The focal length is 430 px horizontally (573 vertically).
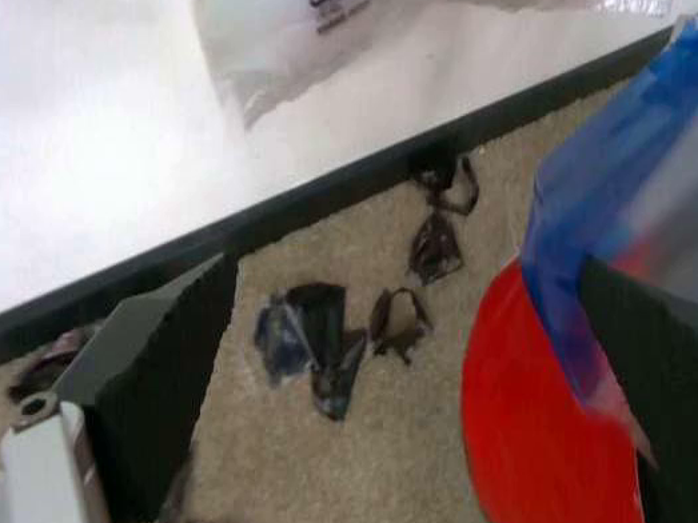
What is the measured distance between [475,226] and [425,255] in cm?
6.6

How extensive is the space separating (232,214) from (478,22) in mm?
237

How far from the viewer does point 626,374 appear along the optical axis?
101mm

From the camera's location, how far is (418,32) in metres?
0.32

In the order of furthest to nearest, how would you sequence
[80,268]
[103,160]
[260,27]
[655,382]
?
[80,268] → [103,160] → [260,27] → [655,382]

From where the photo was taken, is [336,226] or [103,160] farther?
[336,226]

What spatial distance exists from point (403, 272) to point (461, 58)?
0.536 ft

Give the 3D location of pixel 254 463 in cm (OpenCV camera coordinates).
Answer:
(-8.1, 13.0, 37.4)

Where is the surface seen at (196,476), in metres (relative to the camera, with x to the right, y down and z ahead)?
(-0.127, 0.136, 0.366)

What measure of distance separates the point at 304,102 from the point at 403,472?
0.25 meters

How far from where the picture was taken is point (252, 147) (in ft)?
1.09

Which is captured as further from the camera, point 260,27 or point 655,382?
point 260,27

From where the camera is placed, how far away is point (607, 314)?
4.30 inches

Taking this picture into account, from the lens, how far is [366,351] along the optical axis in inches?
16.32

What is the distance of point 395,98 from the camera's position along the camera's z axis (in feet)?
1.22

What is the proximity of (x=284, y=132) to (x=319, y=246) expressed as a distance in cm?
12.2

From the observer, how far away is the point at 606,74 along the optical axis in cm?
52.1

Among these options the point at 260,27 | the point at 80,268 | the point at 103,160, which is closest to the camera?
the point at 260,27

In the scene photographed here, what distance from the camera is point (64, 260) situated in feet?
1.07

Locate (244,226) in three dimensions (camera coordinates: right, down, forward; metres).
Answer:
(-0.093, -0.024, 0.396)

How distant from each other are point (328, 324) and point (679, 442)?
343 millimetres

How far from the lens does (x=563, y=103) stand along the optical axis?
0.52 meters

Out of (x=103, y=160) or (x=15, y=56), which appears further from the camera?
(x=103, y=160)
